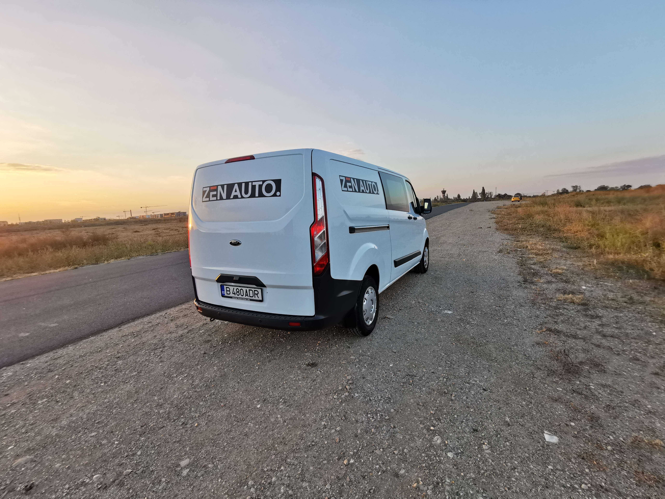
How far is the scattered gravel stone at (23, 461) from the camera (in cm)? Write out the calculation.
Edges: (12, 465), (33, 456)
Physical span ≈ 14.9 cm
Span in pixels = √((33 - 12)² + (465 - 456)²) = 23 px
Focal length ≈ 290 px
Distance from the camera = focal length · physical span / span in pixels = 290 · 14.9 / 23 = 187.9 cm
